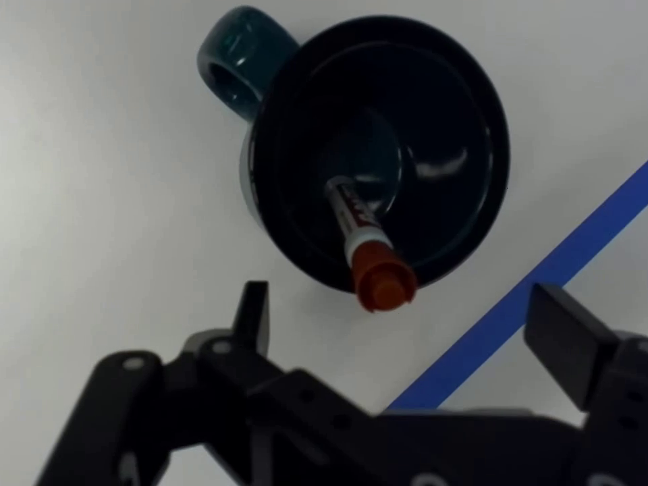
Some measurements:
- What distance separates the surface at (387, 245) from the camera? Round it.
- It's about 17cm away.
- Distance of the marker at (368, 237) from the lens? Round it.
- 18cm or so.
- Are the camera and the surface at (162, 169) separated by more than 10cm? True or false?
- True
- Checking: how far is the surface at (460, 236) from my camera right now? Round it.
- The camera is 21cm from the surface at (460, 236).
